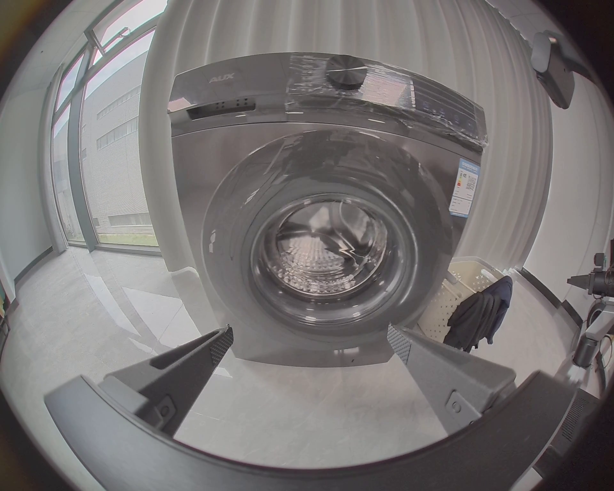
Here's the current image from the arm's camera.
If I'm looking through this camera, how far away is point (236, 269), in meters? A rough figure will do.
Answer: approximately 0.30 m
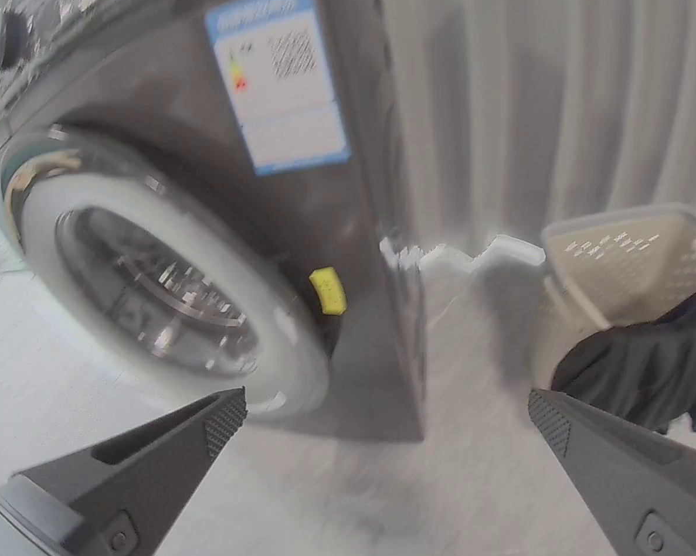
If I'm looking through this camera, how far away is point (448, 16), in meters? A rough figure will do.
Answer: approximately 0.47 m
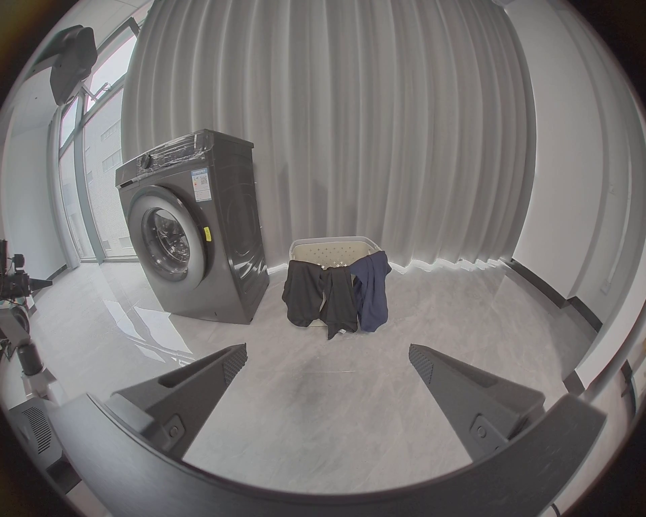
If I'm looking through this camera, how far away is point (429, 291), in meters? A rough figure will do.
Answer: approximately 1.01 m
